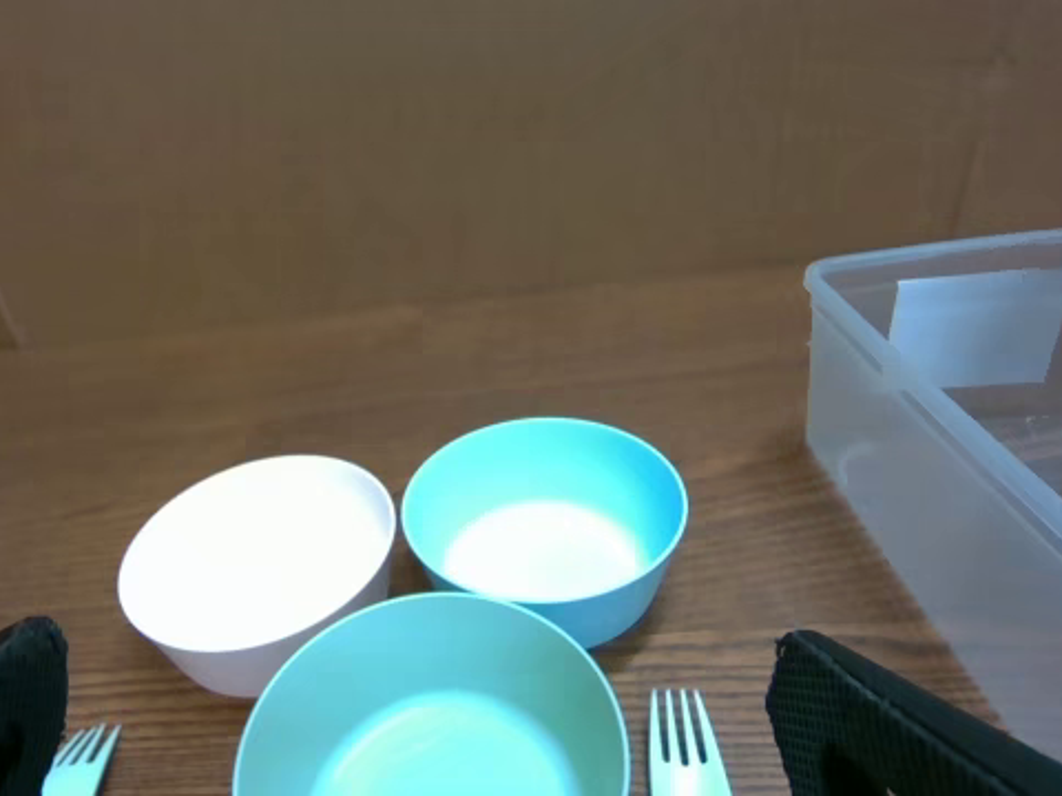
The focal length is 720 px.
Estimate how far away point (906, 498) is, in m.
0.291
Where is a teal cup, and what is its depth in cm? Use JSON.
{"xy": [547, 498], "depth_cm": 37.0}
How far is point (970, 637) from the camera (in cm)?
25.9
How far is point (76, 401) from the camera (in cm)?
55.2
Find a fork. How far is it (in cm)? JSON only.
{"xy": [80, 761], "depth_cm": 27.1}
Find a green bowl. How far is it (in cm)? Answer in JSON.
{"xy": [445, 697], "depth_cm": 27.3}
